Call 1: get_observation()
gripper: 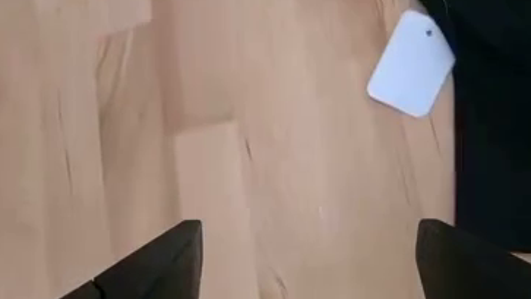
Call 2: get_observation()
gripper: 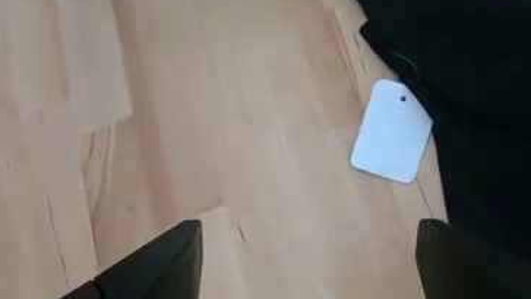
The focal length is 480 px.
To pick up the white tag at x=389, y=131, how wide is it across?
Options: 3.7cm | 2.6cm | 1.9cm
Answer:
3.7cm
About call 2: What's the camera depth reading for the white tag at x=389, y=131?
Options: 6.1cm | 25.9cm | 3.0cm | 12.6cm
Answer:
25.9cm
